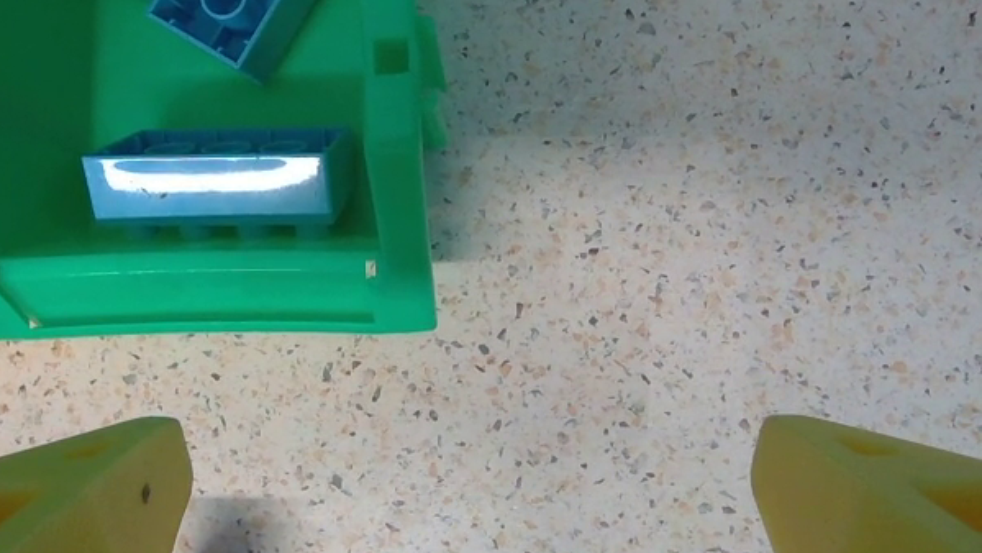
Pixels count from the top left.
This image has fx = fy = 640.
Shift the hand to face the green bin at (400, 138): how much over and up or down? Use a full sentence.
Lining up the fingers on the green bin at (400, 138) means moving them 0.5 in left and 1.3 in up.

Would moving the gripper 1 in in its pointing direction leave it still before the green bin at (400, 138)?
Yep

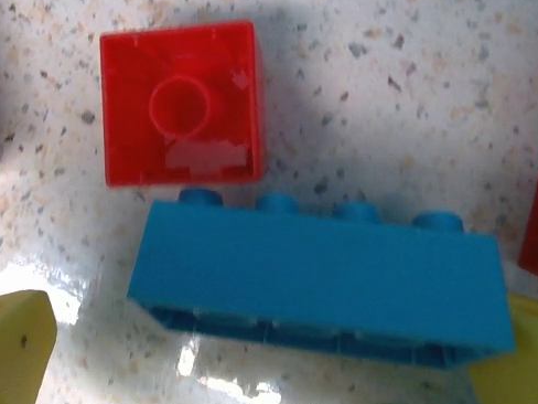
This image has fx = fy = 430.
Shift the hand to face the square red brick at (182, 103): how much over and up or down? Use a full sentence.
Lining up the fingers on the square red brick at (182, 103) means moving them 0.6 in left and 1.6 in up.

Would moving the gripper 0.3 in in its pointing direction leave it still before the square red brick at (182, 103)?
Yep

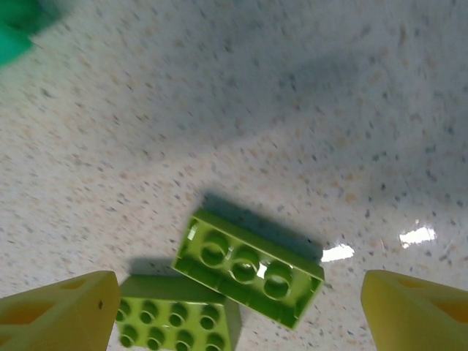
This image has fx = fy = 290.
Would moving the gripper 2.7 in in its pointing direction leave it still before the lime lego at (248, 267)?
Nope

